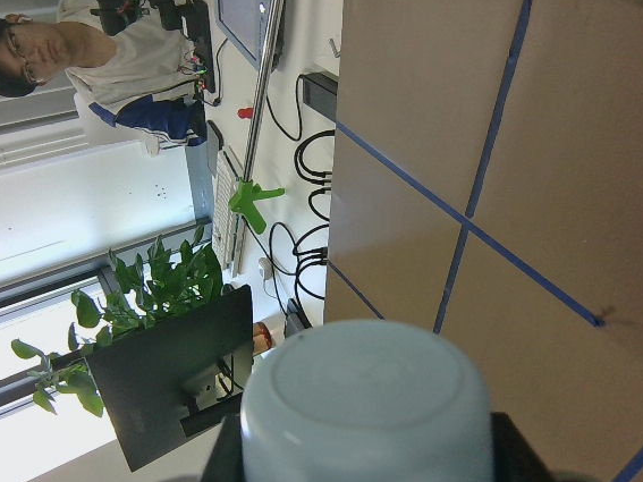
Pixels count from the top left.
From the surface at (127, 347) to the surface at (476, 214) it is 66 cm.
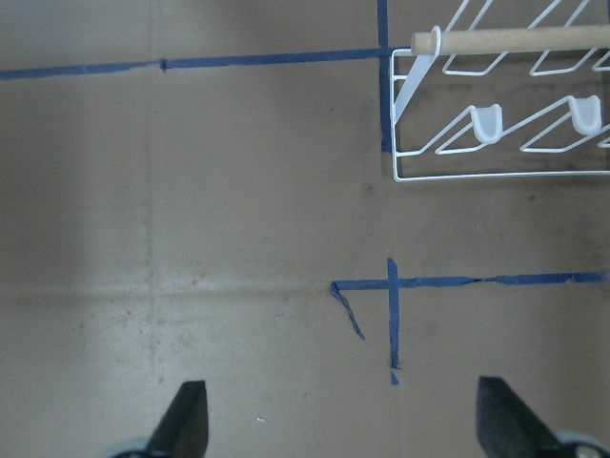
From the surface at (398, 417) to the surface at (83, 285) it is 36 cm.
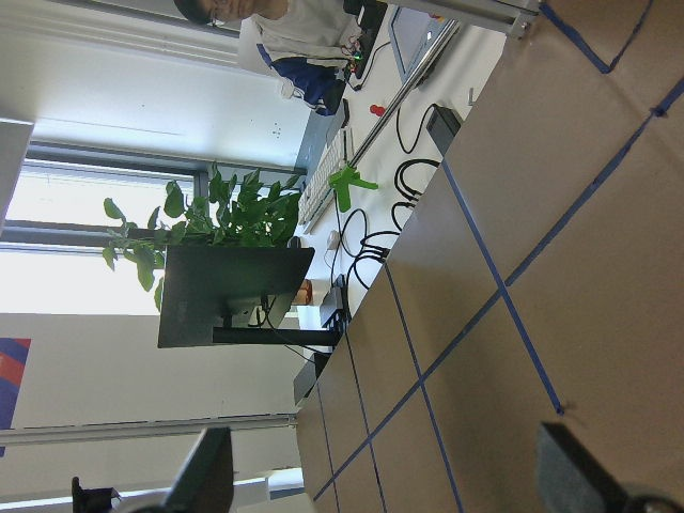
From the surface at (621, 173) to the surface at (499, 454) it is 35 cm.
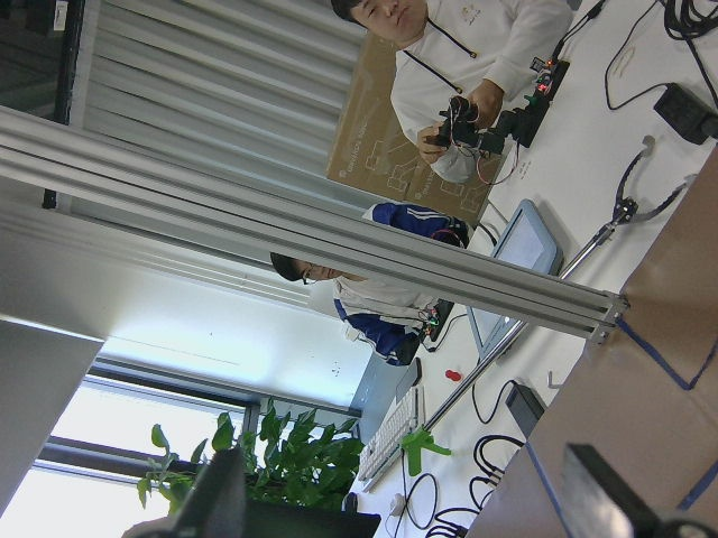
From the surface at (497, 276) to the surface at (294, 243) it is 24 cm.
